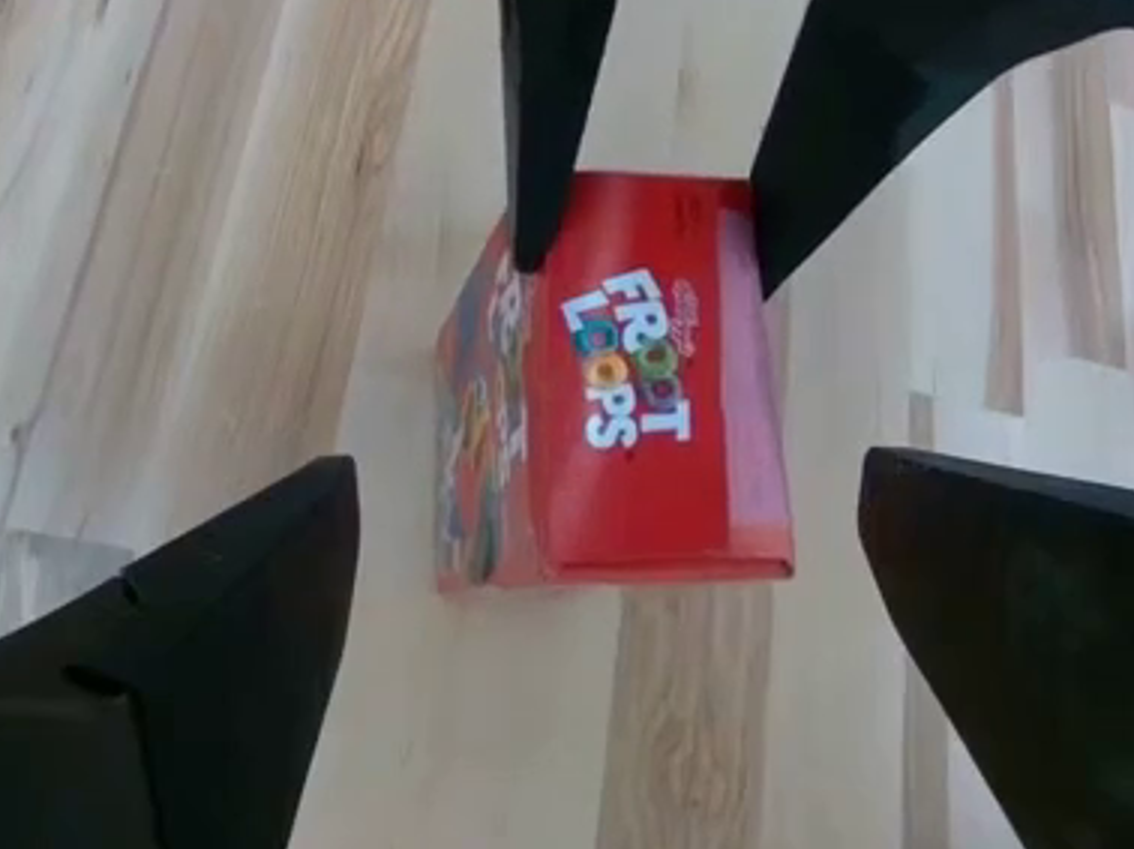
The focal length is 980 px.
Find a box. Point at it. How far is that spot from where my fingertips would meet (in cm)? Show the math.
Where the fingertips would meet: pixel (608, 499), depth ≈ 11.0 cm
Box: pixel (607, 397), depth ≈ 16.1 cm
Forward = object depth - fingertip depth = 16.1 - 11.0 = 5.1 cm
Right of the fingertips ≈ 0.5 cm
Down from the fingertips ≈ -0.8 cm
Straight-line distance = √(forward² + right² + down²) = √(5.1² + 0.5² + (-0.8)²) = 5.2 cm
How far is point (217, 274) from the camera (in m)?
0.275
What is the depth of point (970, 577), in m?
0.084
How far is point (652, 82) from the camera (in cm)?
33.2
